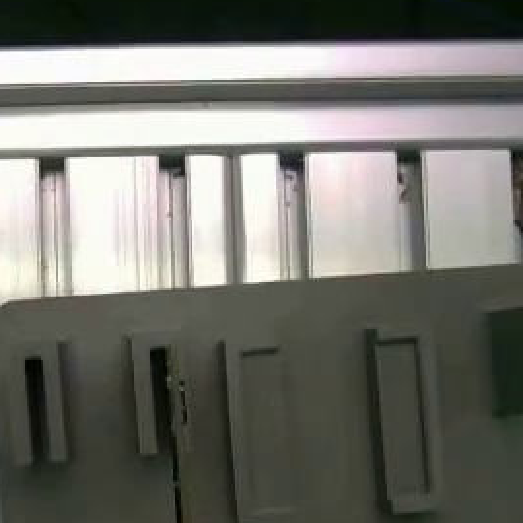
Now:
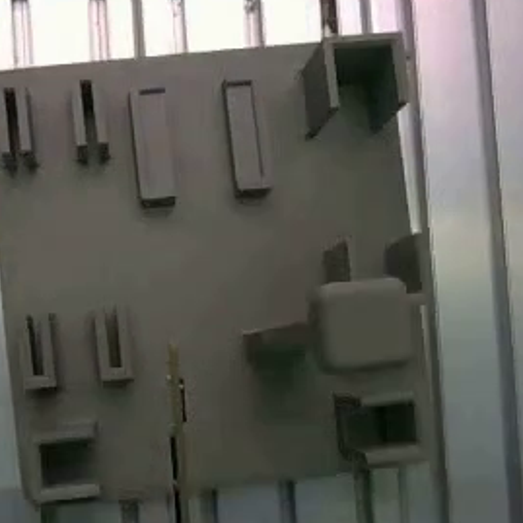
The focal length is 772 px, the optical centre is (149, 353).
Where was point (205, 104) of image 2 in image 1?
[339, 364]
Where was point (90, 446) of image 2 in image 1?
out of view
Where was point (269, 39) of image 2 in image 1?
[433, 252]
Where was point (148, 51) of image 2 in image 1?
[250, 270]
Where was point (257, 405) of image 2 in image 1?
out of view
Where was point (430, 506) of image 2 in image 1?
out of view
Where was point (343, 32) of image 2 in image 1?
out of view
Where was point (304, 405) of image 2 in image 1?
out of view
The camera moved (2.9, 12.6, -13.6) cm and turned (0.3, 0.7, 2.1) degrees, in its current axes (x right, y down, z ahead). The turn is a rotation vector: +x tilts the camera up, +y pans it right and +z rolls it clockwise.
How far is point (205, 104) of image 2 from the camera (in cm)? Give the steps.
Match in image 1: (339, 364)
Lens distortion: small
Corrected for the turn = (339, 364) rotated by (-0.3, -0.7, -2.1) degrees = (329, 361)
Parallax in y = 361 − 104 = 257 px
Pixels from centre = 361 − 353 = 8 px
Depth = (focal length × move down − pixels from centre × move ahead) ÷ parallax = (772 × 12.6 − 8 × (-13.6)) ÷ 257 = (9727.2 − (-108.8)) ÷ 257 = 9836 ÷ 257 = 38.3 cm
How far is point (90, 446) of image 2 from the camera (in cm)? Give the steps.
Match in image 1: out of view, so can't triangulate
Depth ≈ 37.4 cm
